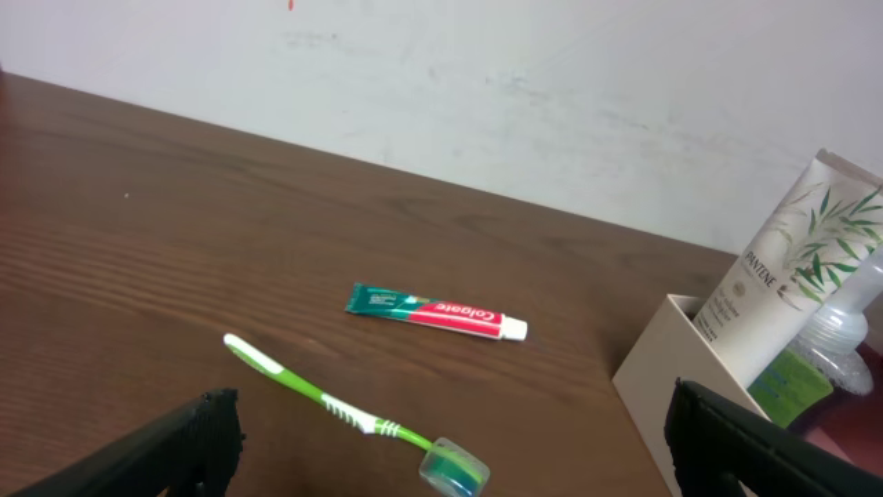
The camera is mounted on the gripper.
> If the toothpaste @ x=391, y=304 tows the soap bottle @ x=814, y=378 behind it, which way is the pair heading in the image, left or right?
left
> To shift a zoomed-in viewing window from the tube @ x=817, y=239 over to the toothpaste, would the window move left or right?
left
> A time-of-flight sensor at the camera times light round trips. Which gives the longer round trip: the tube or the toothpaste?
the toothpaste
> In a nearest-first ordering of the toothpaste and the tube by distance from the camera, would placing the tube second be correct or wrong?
wrong
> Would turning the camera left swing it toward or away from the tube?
away from
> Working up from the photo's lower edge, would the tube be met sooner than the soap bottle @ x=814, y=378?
no
